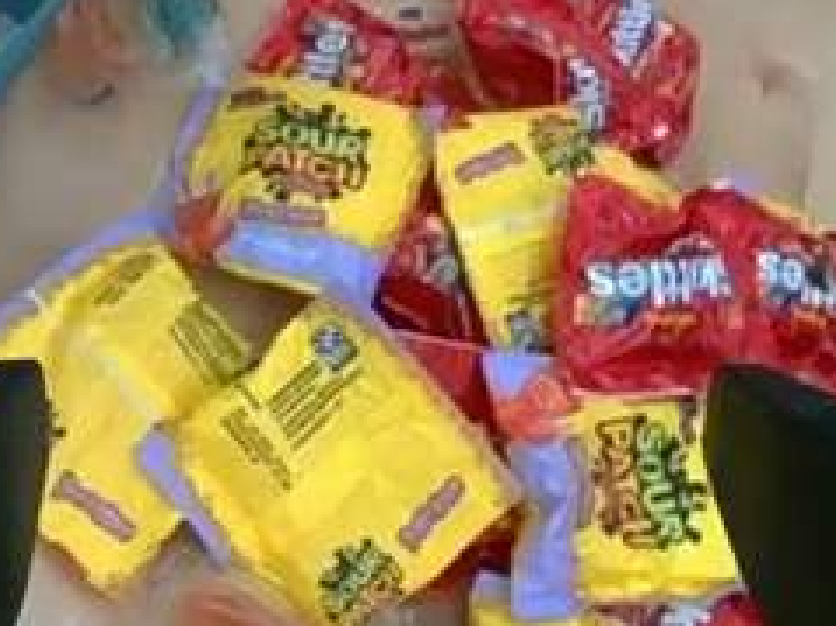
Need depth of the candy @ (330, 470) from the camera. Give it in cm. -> 30.2
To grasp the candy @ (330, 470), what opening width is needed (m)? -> 0.072
